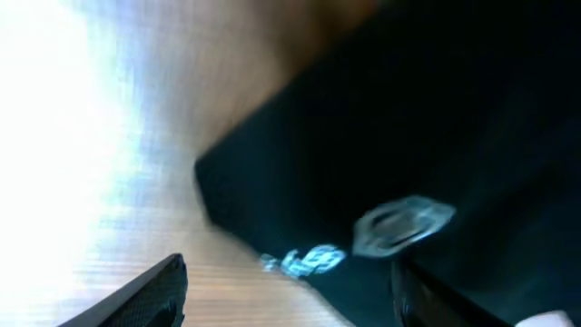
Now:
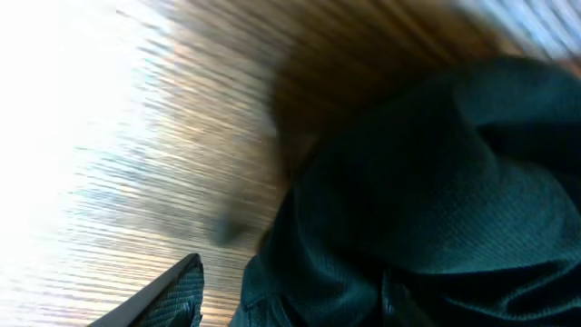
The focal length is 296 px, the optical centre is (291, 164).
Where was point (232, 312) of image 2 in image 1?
hidden
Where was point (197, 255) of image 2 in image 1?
on the gripper
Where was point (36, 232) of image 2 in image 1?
out of view
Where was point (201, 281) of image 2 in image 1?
on the gripper
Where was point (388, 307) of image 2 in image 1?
on the gripper
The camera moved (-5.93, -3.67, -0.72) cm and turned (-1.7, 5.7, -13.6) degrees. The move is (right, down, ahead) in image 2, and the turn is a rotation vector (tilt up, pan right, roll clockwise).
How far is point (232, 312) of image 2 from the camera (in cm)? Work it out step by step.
Same point in image 1: hidden, so can't triangulate
Depth ≈ 14.4 cm
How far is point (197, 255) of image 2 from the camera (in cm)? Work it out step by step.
Same point in image 1: it moves with the camera, so can't triangulate
Depth ≈ 9.1 cm
